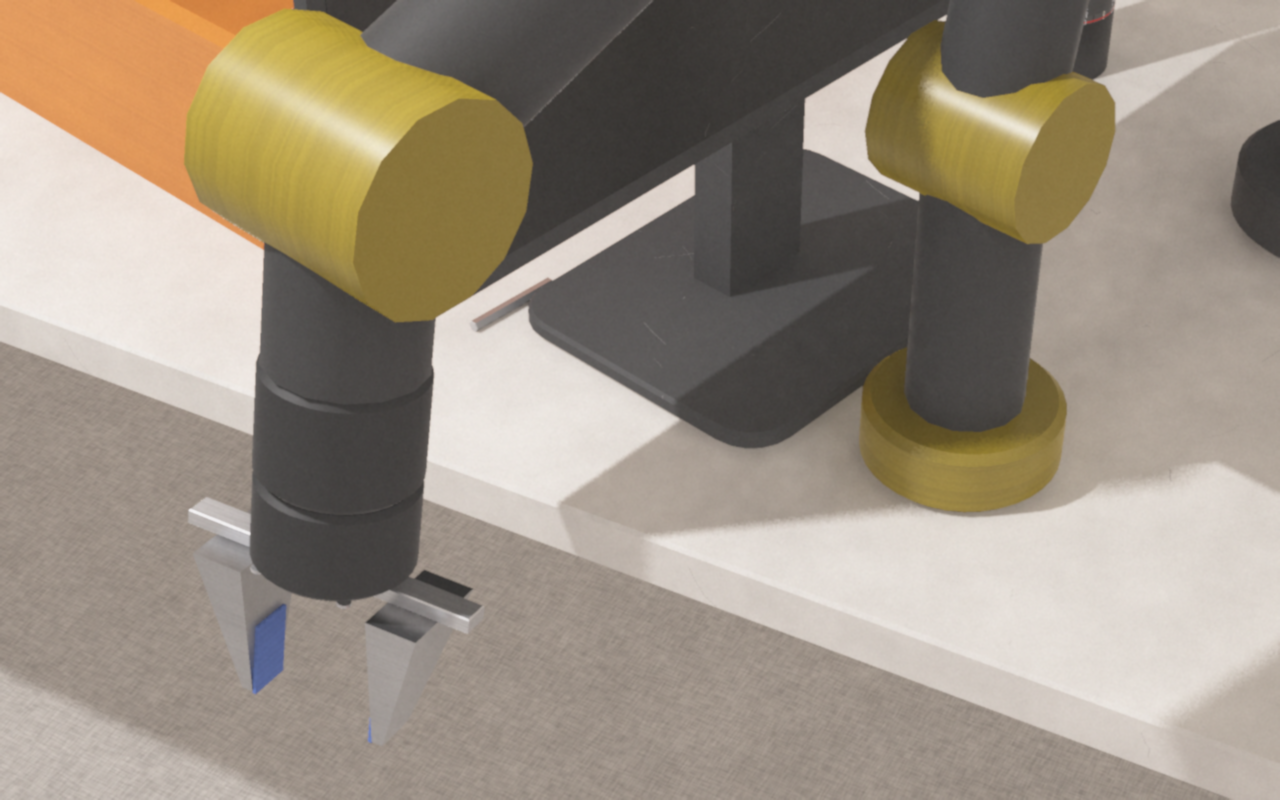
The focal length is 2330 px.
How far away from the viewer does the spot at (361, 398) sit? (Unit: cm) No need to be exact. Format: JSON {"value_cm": 73}
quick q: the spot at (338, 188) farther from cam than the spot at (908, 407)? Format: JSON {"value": false}
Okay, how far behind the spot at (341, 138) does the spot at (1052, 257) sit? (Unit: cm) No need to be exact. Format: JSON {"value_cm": 56}
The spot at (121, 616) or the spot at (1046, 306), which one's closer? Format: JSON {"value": "spot at (1046, 306)"}
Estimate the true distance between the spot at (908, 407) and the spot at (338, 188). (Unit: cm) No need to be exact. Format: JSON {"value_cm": 47}
